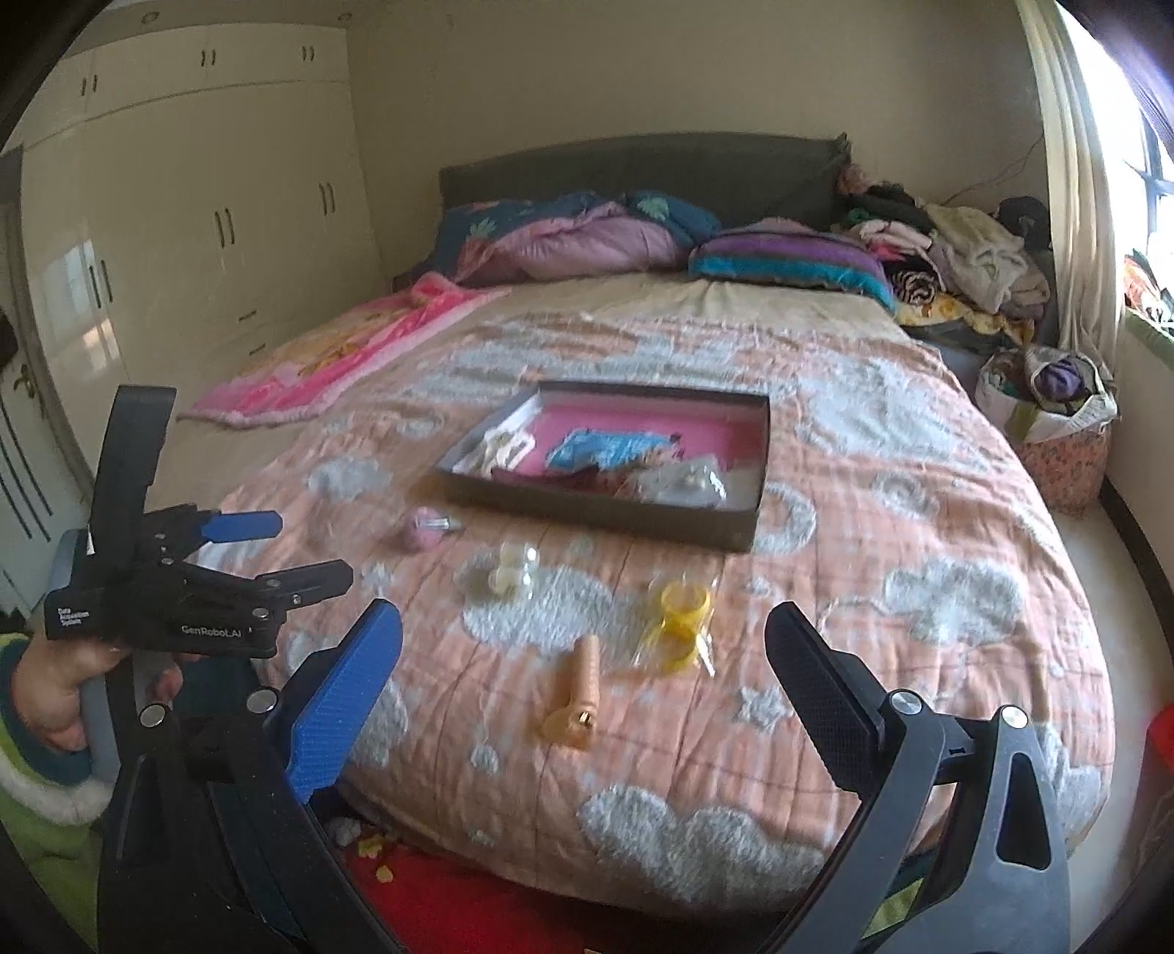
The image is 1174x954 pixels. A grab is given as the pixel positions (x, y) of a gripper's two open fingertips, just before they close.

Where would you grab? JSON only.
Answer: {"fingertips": [[555, 696], [616, 694]]}

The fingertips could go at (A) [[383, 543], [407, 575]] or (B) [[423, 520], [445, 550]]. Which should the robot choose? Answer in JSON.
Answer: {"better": "B", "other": "misses"}

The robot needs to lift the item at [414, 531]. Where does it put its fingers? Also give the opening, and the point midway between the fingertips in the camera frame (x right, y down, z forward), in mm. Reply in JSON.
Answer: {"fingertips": [[398, 538], [469, 530]], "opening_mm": 70, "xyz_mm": [-137, 48, 389]}

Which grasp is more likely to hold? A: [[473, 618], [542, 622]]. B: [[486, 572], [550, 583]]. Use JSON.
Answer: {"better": "B", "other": "misses"}

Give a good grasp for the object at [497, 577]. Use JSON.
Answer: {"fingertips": [[475, 605], [556, 552]]}

